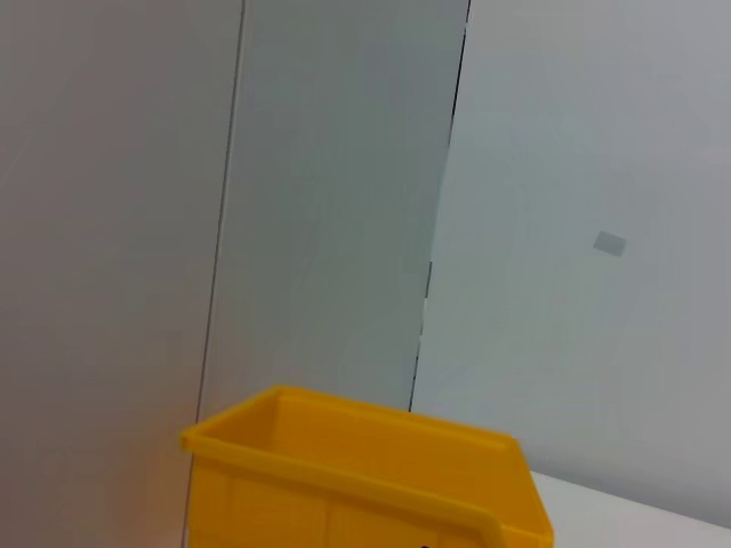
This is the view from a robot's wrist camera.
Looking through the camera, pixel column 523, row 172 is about 32 inches away.
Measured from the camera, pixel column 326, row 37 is 23 inches away.
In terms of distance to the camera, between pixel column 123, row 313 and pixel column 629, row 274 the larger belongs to pixel column 629, row 274.
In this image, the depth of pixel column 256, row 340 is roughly 22 inches.
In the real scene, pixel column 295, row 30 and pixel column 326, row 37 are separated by 2 inches, point to point.
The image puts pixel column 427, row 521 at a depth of 15 inches.
